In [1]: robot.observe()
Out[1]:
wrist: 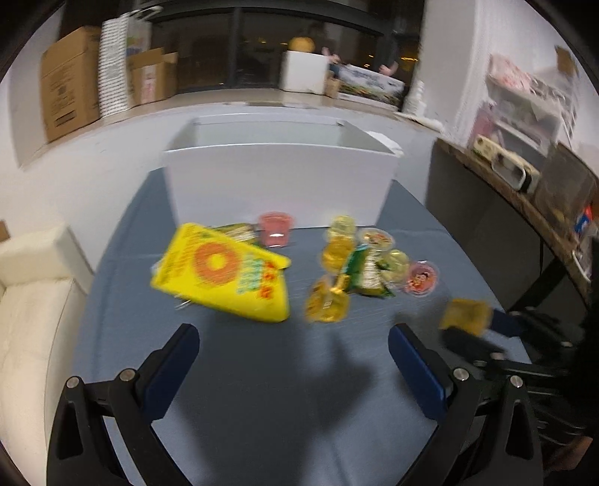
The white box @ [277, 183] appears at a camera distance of 256 millimeters.
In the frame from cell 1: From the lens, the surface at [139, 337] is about 176 millimeters away.
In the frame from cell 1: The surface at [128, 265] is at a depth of 233 millimeters.
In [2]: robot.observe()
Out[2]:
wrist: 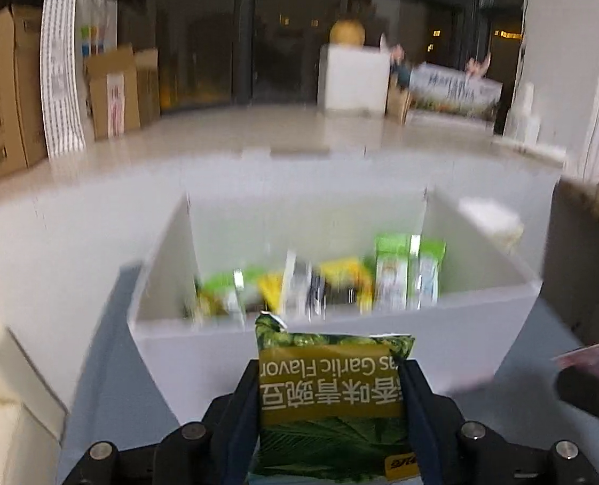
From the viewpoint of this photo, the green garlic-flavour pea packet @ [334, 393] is 99 millimeters away.
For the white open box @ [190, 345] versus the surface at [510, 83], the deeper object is the surface at [510, 83].
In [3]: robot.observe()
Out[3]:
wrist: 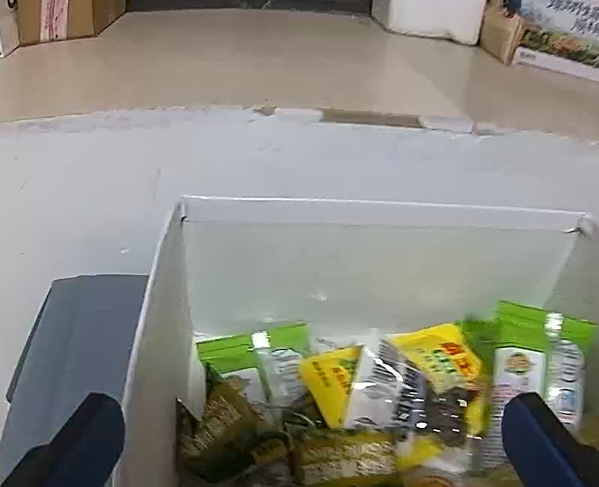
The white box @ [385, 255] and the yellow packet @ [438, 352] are 75 millimeters apart.
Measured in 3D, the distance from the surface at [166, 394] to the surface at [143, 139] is 222 millimeters.
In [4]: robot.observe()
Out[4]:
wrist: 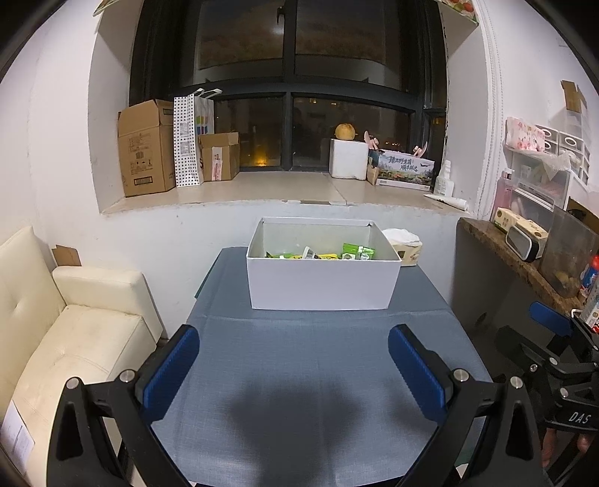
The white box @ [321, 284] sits 418 millimeters from the camera.
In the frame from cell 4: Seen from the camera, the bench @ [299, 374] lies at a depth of 328 millimeters.
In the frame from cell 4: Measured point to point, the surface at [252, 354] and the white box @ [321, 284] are 175 millimeters apart.
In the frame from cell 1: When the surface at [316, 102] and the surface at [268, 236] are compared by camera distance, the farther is the surface at [316, 102].
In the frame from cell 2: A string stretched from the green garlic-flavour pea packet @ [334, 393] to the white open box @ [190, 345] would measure 106 millimeters.
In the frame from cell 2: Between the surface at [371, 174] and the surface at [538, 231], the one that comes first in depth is the surface at [371, 174].
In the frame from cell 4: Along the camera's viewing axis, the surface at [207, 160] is 877 millimeters out.
